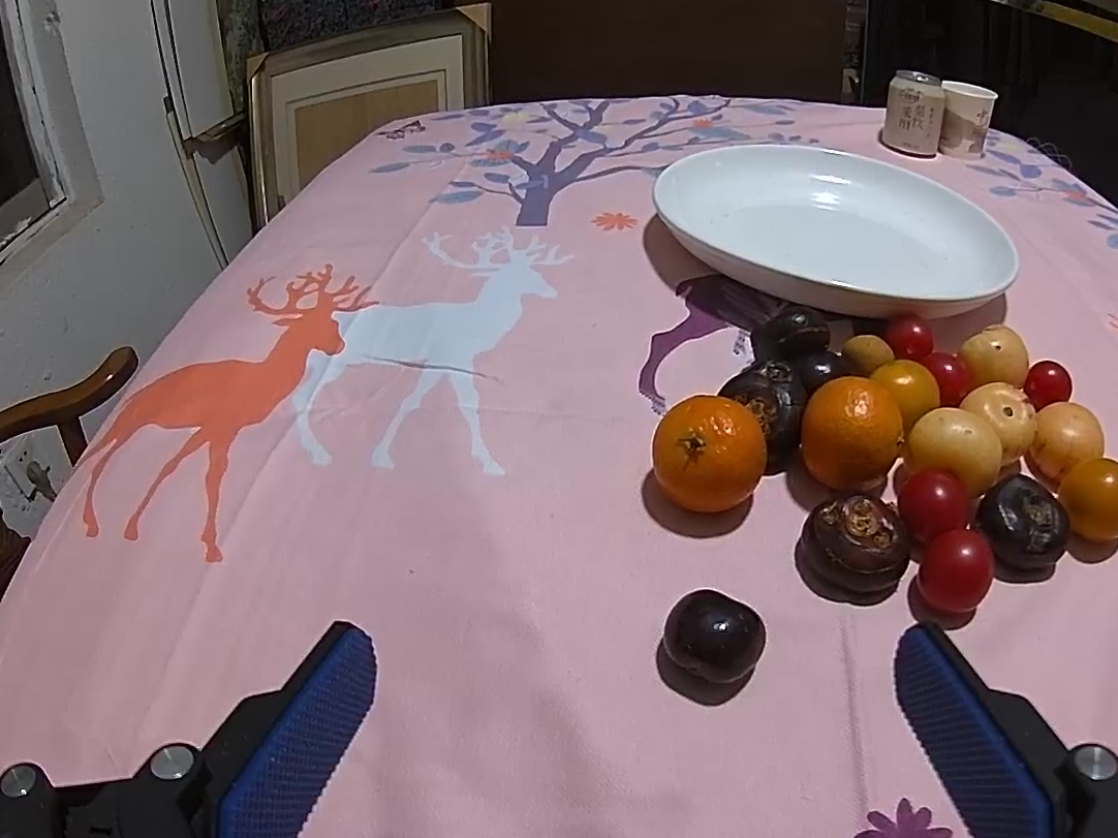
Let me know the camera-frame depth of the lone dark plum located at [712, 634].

189 millimetres.

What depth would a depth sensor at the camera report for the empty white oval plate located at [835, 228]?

432 millimetres.

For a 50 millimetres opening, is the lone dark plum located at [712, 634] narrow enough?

Yes.

